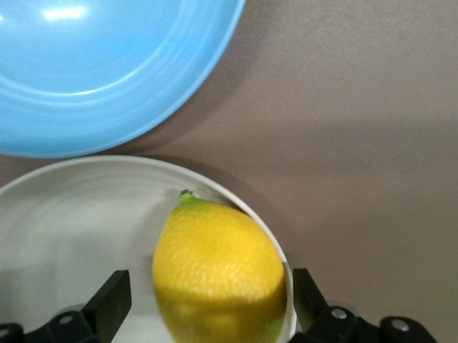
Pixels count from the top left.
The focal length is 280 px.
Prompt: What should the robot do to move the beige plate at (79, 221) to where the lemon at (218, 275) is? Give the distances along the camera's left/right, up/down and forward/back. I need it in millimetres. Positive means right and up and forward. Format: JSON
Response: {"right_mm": 89, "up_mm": -15, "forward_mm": -50}

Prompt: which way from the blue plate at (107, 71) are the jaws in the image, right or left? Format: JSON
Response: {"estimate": "right"}

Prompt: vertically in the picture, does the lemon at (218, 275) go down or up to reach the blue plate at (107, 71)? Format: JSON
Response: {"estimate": "up"}

